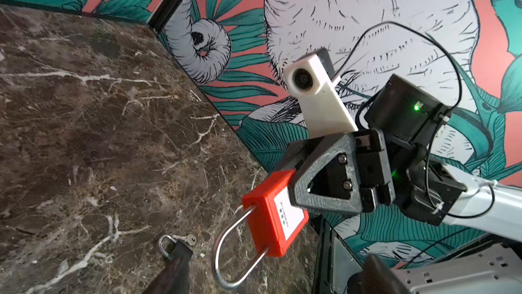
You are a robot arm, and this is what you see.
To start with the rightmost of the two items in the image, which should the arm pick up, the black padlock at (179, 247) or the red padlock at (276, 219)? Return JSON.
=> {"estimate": "the red padlock"}
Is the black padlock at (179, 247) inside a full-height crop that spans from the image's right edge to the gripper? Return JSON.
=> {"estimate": "no"}
